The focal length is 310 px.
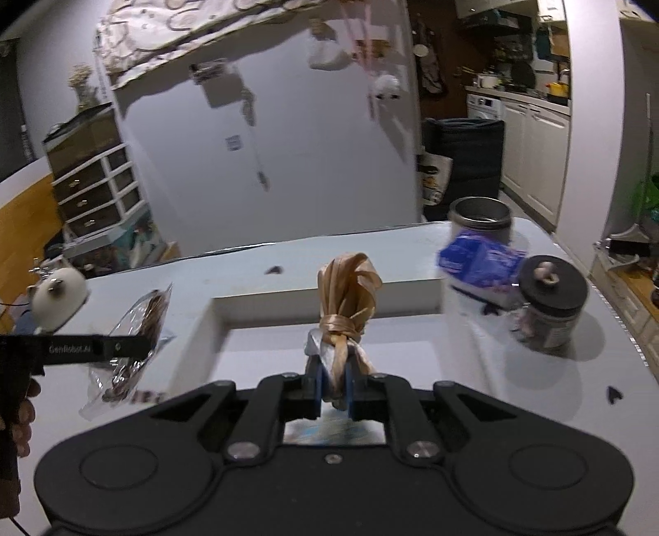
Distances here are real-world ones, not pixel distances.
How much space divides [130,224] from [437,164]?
1283 millimetres

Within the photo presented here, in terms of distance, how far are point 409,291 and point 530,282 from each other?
0.156m

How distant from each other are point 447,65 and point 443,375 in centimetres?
332.1

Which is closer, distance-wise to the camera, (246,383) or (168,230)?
(246,383)

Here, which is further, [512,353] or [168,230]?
[168,230]

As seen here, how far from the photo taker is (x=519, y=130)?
1796 millimetres

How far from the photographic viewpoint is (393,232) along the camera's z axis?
1.896 feet

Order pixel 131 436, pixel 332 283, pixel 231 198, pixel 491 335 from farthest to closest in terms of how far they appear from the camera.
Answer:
pixel 231 198, pixel 491 335, pixel 332 283, pixel 131 436

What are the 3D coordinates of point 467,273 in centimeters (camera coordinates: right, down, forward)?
(18.1, -1.8, 39.4)

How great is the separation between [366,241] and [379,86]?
67.9cm

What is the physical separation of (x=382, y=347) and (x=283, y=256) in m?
0.287

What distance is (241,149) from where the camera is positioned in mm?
1055

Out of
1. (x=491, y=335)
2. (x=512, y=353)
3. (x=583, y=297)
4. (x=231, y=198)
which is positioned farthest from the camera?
(x=231, y=198)

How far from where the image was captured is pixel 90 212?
913mm

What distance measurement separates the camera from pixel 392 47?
807 mm

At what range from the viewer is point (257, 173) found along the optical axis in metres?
1.117

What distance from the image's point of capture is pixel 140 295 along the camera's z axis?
0.548 m

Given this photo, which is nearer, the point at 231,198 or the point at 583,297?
the point at 583,297

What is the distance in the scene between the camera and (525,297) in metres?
0.300

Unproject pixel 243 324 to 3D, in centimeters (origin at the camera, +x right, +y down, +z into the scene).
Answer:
(-13.5, 5.5, 43.1)

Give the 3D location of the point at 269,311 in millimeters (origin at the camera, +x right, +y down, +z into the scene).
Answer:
(-92, 34, 417)

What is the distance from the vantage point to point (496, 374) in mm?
305

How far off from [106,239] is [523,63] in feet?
10.713
